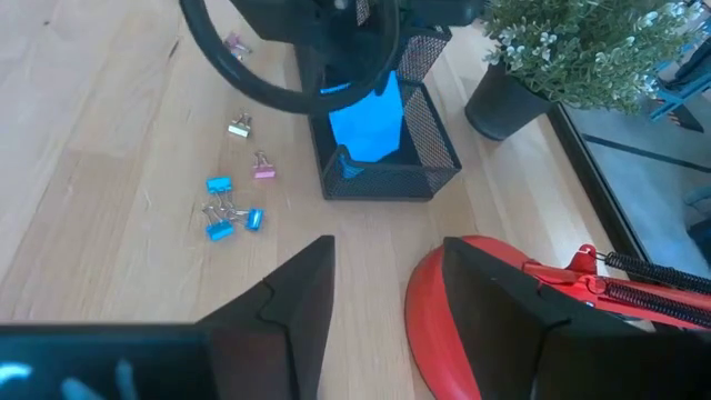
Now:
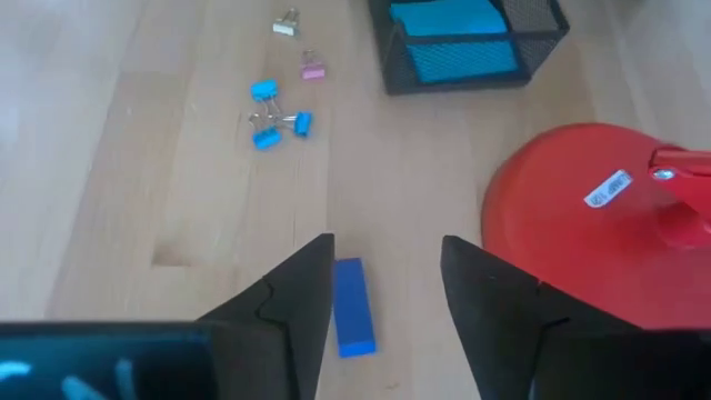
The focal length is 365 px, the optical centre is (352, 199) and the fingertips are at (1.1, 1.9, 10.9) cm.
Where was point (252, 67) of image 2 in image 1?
[208, 161]
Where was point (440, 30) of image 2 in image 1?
[371, 158]
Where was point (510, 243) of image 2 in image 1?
[428, 328]
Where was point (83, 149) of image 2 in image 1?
[11, 226]
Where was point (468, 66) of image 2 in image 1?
[389, 184]
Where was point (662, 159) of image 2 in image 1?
[528, 269]
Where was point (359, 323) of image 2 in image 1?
out of view
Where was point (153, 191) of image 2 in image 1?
[95, 276]
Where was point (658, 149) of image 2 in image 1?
[525, 262]
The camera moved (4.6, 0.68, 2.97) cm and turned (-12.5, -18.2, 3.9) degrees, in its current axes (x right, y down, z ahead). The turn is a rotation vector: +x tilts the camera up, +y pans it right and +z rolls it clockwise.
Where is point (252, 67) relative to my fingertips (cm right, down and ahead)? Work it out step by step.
Same point in image 1: (208, 161)
Lens distortion: small
With the camera's turn undone = (208, 161) rotated by (12.5, 18.2, -3.9) degrees = (323, 88)
Disparity in x = 323 - 252 = 71 px
Pixels from centre = 323 - 352 = -29 px
Depth = (focal length * move right - pixels from centre * move ahead) / disparity = (365 * 4.6 - (-29) * 2.97) / 71 = (1679 - (-86.13)) / 71 = 1765.13 / 71 = 24.9 cm
Right of the camera = (x - centre x) * depth / focal length = (252 - 352) * 24.9 / 365 = -6.8 cm
Down from the camera = (y - centre y) * depth / focal length = (67 - 199) * 24.9 / 365 = -9.0 cm
Offset = (right, down, depth) - fingertips = (-6.8, -9.0, 24.9) - (1.1, 1.9, 10.9) = (-7.9, -10.9, 14.0) cm
If I closed now, would that point be between the fingertips? no
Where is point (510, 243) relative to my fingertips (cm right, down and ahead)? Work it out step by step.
Same point in image 1: (428, 328)
Lens distortion: small
With the camera's turn undone = (428, 328) rotated by (12.5, 18.2, -3.9) degrees = (562, 244)
Disparity in x = 562 - 510 = 52 px
Pixels from centre = 562 - 352 = 210 px
Depth = (focal length * move right - pixels from centre * move ahead) / disparity = (365 * 4.6 - 210 * 2.97) / 52 = (1679 - 623.7) / 52 = 1055.3 / 52 = 20.3 cm
Right of the camera = (x - centre x) * depth / focal length = (510 - 352) * 20.3 / 365 = 8.8 cm
Down from the camera = (y - centre y) * depth / focal length = (243 - 199) * 20.3 / 365 = 2.4 cm
Offset = (right, down, depth) - fingertips = (8.8, 2.4, 20.3) - (1.1, 1.9, 10.9) = (7.7, 0.5, 9.4) cm
If I closed now, would that point be between the fingertips? no
